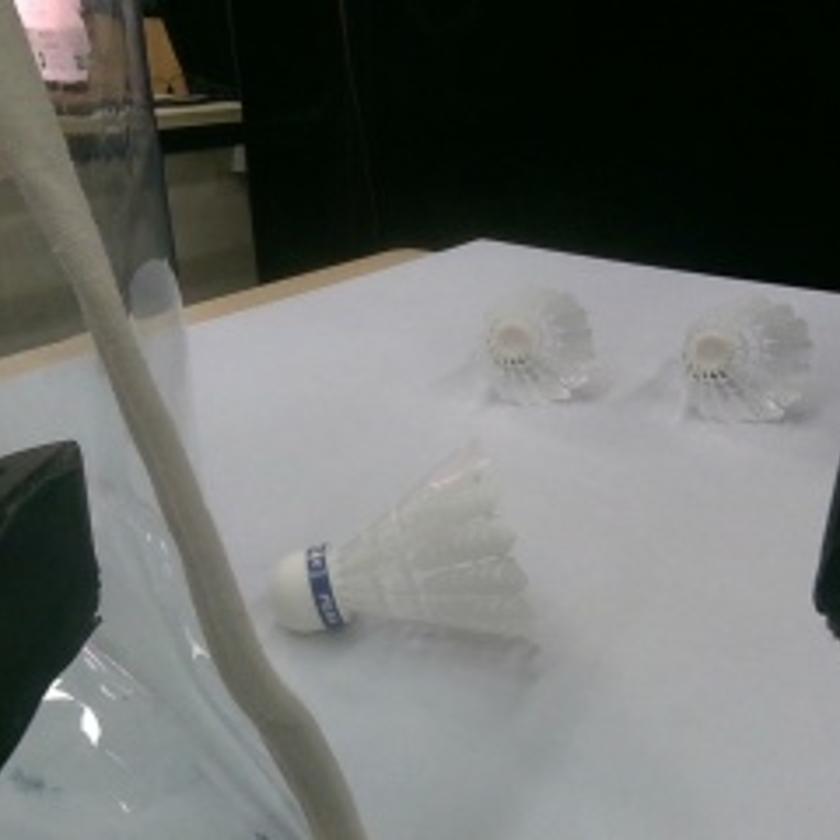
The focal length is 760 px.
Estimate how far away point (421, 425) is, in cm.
38.2
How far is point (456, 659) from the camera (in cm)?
23.5
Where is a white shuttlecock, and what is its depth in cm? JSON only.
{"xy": [747, 344], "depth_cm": 38.9}
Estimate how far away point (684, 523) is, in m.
0.301
